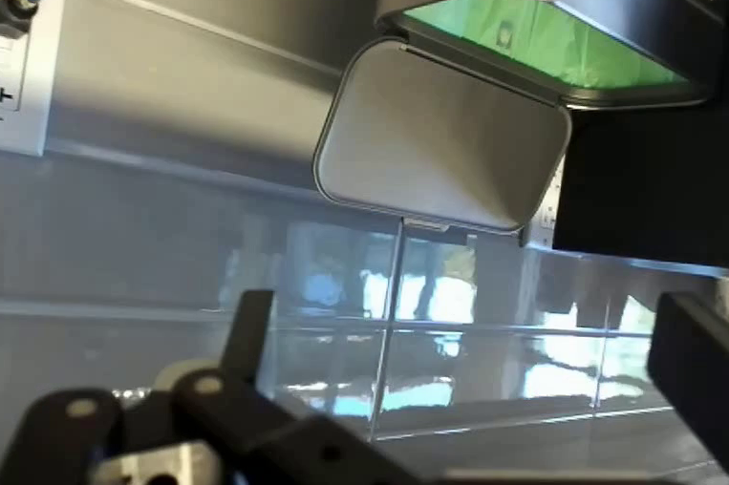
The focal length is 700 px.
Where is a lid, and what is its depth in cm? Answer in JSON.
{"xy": [441, 148], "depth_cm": 50.6}
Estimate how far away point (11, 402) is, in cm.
45.3
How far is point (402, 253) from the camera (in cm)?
66.3
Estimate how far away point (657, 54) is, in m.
0.423
